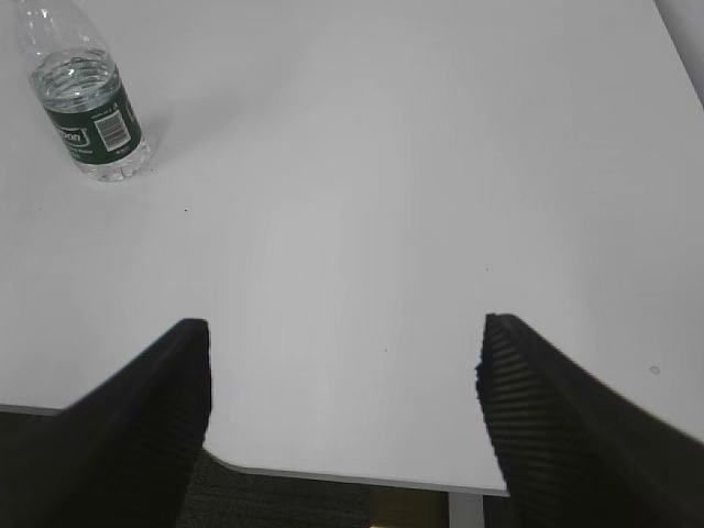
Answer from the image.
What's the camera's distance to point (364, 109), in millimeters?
Roughly 501mm.

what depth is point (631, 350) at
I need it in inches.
Depth: 14.8in.

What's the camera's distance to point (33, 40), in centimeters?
About 34.8cm from the camera.

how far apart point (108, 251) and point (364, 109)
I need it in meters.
The distance is about 0.252m.

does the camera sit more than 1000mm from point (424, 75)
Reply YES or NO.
NO

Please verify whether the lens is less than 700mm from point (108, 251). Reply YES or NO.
YES

